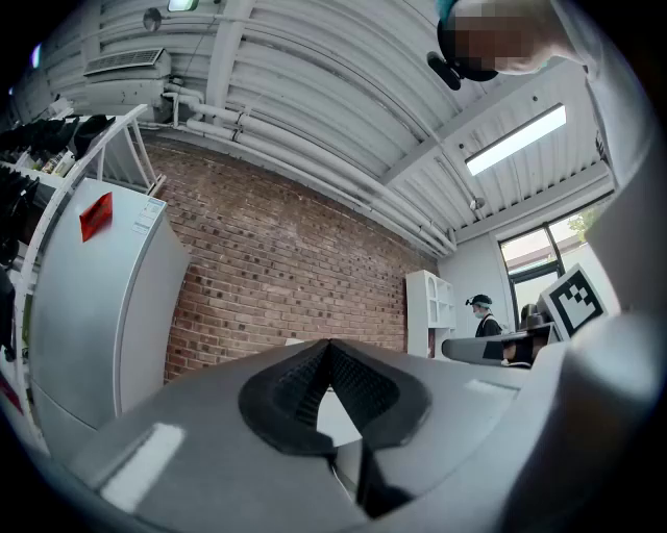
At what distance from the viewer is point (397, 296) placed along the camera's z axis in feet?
6.270

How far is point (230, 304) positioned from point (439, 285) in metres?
2.552

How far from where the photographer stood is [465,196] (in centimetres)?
202.3

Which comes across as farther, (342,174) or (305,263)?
(342,174)

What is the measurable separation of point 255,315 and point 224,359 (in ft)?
1.182

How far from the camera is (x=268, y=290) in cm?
110.0

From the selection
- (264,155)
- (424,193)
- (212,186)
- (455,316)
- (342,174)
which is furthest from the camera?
(455,316)

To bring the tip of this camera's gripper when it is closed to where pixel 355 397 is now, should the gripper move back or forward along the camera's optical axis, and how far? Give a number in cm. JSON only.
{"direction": "back", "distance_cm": 3.3}

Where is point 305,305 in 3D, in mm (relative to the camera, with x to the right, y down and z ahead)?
(-211, 323, 1226)

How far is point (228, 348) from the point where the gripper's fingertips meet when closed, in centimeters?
111.0

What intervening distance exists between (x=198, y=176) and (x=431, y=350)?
347.7 centimetres

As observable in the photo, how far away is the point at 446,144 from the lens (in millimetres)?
1138

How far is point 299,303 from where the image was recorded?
1202 mm

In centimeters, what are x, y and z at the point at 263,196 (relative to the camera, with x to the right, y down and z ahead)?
(-61.8, -61.9, 128.0)

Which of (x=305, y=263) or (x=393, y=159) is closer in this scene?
(x=305, y=263)

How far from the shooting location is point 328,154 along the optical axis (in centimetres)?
122.9

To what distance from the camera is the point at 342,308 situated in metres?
1.406

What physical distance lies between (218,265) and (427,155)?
2159 millimetres

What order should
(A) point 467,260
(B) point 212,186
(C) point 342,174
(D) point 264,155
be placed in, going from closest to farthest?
1. (B) point 212,186
2. (D) point 264,155
3. (C) point 342,174
4. (A) point 467,260

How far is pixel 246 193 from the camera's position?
1199mm

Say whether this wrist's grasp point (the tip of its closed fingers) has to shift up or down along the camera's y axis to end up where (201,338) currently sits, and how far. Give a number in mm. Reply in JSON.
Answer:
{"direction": "down", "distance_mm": 411}

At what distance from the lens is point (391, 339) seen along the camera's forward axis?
1.644 metres

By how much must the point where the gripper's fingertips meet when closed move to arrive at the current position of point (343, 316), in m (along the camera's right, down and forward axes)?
(0.092, 0.416, 1.274)

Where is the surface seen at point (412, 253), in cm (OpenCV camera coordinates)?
(133.1, -19.7, 246.3)

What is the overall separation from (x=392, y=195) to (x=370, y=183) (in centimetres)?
32.6

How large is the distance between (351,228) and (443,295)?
175.8 centimetres

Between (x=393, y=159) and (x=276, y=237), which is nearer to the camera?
(x=276, y=237)
